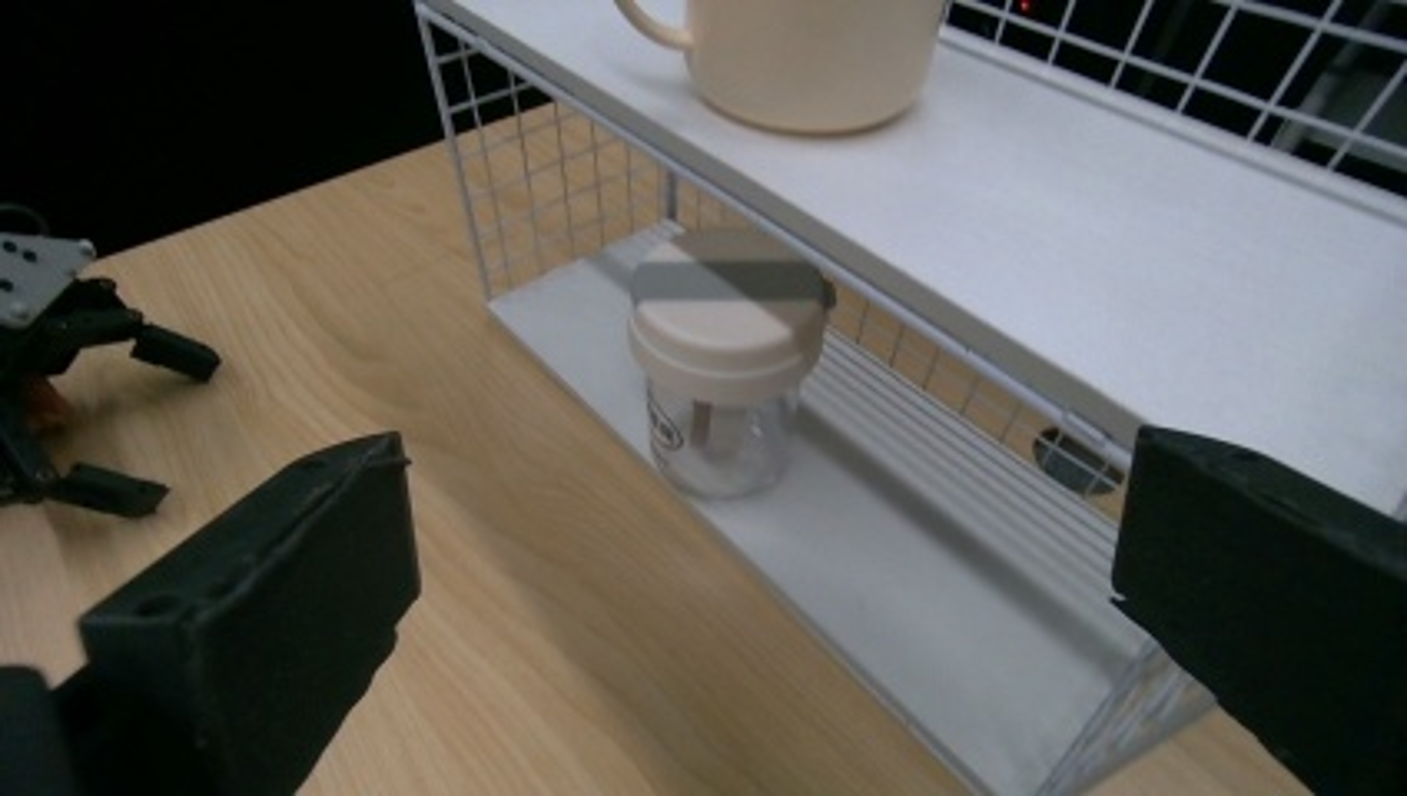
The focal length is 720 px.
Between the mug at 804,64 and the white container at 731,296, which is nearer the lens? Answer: the mug
